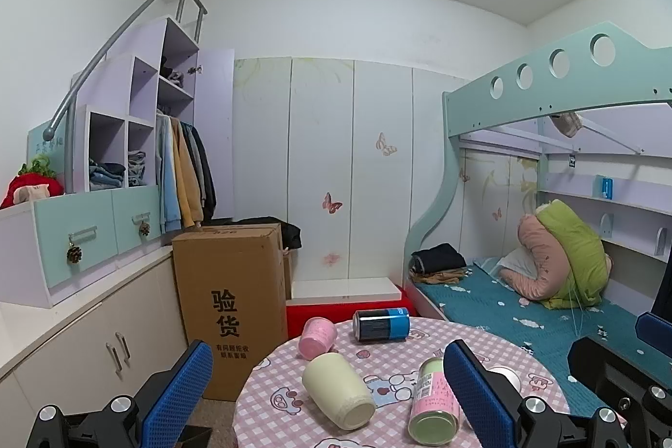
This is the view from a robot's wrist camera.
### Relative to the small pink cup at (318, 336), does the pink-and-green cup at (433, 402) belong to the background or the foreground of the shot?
The foreground

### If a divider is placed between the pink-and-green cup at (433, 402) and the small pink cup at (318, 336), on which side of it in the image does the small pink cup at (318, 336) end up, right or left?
Left

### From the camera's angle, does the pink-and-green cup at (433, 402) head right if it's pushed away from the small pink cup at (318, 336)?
Yes

